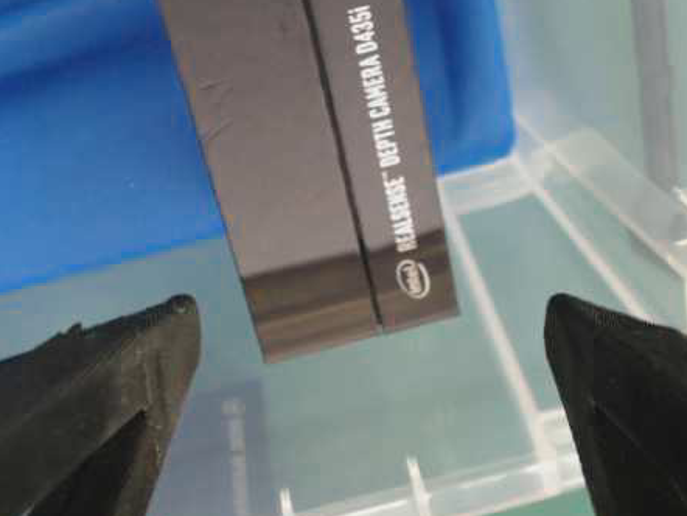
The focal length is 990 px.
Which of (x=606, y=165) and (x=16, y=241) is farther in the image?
(x=16, y=241)

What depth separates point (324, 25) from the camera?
21.8 cm

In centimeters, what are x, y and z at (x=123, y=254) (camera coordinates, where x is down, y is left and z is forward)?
(-0.1, 7.3, 33.2)

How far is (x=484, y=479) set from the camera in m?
0.221

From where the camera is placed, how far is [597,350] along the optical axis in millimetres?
137

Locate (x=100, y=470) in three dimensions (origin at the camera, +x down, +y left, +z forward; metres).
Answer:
(0.030, 0.034, 0.138)

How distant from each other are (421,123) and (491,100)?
9.2 cm

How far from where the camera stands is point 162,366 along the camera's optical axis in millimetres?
151

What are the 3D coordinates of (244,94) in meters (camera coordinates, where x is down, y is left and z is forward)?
(-0.037, 0.022, 0.222)

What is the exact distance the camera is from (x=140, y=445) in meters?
0.143

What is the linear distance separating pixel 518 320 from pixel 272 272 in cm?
7.0

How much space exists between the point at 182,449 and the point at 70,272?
0.107 meters

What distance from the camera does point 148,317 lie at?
0.488ft

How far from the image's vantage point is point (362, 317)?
0.251 m

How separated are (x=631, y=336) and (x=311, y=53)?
0.369 feet

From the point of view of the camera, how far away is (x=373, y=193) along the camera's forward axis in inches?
9.32

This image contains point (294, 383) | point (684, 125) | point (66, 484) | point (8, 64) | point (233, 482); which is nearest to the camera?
point (66, 484)

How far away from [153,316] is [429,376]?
0.118m

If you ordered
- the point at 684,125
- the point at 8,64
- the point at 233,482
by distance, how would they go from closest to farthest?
the point at 684,125 → the point at 233,482 → the point at 8,64

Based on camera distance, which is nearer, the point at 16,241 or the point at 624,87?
the point at 624,87

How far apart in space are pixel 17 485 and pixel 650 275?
0.597 feet

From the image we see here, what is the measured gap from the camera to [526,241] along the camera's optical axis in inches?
11.83

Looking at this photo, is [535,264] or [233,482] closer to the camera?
[233,482]
